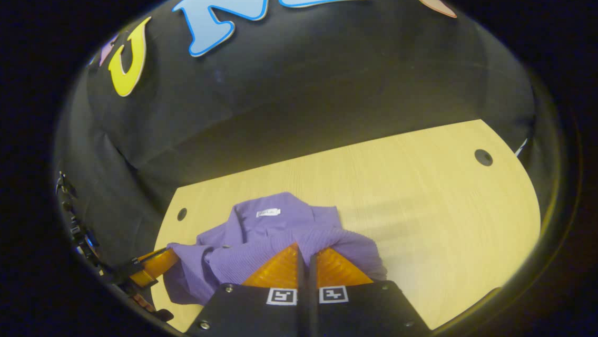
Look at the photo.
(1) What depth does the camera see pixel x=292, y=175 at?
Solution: About 40.2 centimetres from the camera.
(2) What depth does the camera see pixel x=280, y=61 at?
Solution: About 23.8 centimetres from the camera.
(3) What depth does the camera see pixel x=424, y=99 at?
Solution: About 26.9 centimetres from the camera.
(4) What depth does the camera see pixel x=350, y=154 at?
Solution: About 37.8 centimetres from the camera.
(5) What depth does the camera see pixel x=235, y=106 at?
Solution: About 31.6 centimetres from the camera.
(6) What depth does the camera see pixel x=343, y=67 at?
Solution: About 24.1 centimetres from the camera.
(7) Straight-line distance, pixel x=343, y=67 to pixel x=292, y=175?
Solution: Roughly 28.8 centimetres.
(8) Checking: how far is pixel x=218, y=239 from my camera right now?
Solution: Around 32.8 centimetres.
